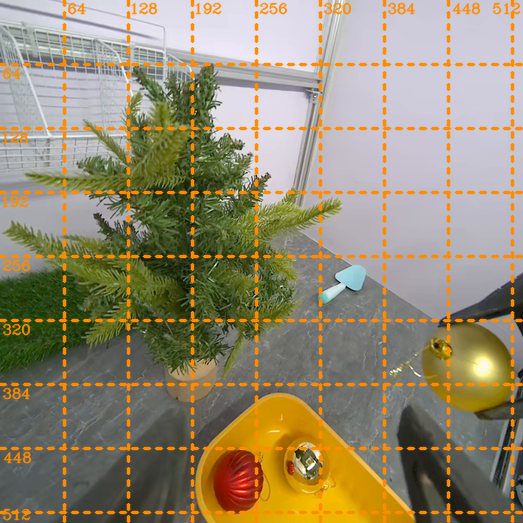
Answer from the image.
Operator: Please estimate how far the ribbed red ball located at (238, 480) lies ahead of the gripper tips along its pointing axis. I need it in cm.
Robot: 12.3 centimetres
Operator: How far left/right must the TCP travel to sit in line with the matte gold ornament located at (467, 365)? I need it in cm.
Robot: Right: 11.0 centimetres
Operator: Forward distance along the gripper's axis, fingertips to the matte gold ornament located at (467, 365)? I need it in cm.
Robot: 7.0 centimetres
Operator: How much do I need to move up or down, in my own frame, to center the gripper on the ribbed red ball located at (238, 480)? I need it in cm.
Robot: Down: 26.5 centimetres
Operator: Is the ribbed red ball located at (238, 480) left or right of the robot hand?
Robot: Left
